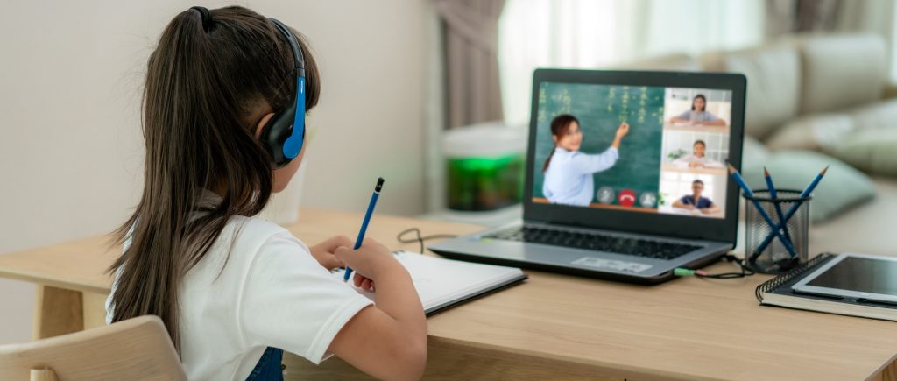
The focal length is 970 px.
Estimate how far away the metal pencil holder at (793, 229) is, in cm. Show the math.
Opposite edges: (777, 189), (777, 273)
True size across the view ≈ 11.9 cm
Apparent size = 273 - 189 = 84 px
Distance from the camera = focal length · true size / apparent size = 970 · 11.9 / 84 = 137.4 cm
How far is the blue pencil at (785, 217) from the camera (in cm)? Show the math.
Opposite edges: (826, 165), (796, 257)
True size across the view ≈ 13.5 cm
Apparent size = √((826 - 796)² + (257 - 165)²) = 97 px
Distance from the camera = focal length · true size / apparent size = 970 · 13.5 / 97 = 135.0 cm
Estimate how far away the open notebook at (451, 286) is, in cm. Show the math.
Opposite edges: (393, 255), (527, 277)
True size across the view ≈ 18.3 cm
Apparent size = √((527 - 393)² + (277 - 255)²) = 136 px
Distance from the camera = focal length · true size / apparent size = 970 · 18.3 / 136 = 130.5 cm
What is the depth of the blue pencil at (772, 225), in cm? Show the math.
Opposite edges: (726, 160), (749, 261)
True size across the view ≈ 14.6 cm
Apparent size = √((749 - 726)² + (261 - 160)²) = 104 px
Distance from the camera = focal length · true size / apparent size = 970 · 14.6 / 104 = 136.2 cm
